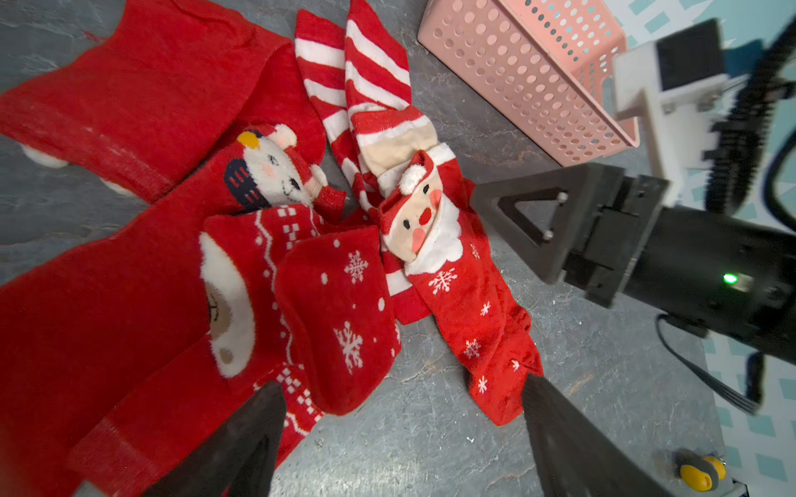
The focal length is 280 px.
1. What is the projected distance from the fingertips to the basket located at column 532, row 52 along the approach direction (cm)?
25.5 centimetres or so.
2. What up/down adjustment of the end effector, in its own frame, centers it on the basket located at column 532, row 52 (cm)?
It's 11.9 centimetres up.
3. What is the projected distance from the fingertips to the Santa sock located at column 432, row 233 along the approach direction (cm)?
12.8 centimetres or so.
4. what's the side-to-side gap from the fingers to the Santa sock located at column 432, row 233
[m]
About 0.023 metres right, I think.
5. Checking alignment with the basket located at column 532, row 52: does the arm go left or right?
Right, no doubt.
